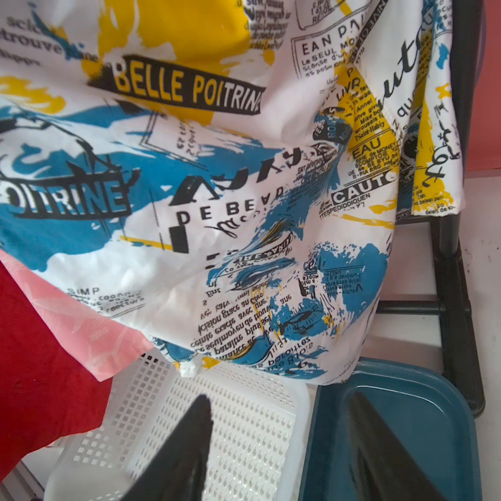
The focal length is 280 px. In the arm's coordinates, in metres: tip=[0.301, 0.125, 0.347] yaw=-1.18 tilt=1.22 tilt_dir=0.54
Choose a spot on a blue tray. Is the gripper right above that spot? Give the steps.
Blue tray: at (420, 404)
Spot straight below the gripper: (386, 486)
Error right in the image ~ 0.061 m
Error up in the image ~ 0.074 m
Image right, in the arm's axes = (cos(yaw), sin(yaw)) = (cos(-1.18), sin(-1.18)) = (0.381, -0.925)
Image up, in the arm's axes = (-sin(yaw), cos(yaw)) = (0.925, 0.381)
Move = error right * image right + error up * image up = 0.061 * (0.381, -0.925) + 0.074 * (0.925, 0.381) = (0.092, -0.028) m
Target = tip + move = (0.301, 0.125) + (0.092, -0.028) = (0.393, 0.097) m
Length of the move = sqrt(0.092**2 + (-0.028)**2) = 0.096 m
Lined up (within 0.02 m)? 0.096 >= 0.02, so no
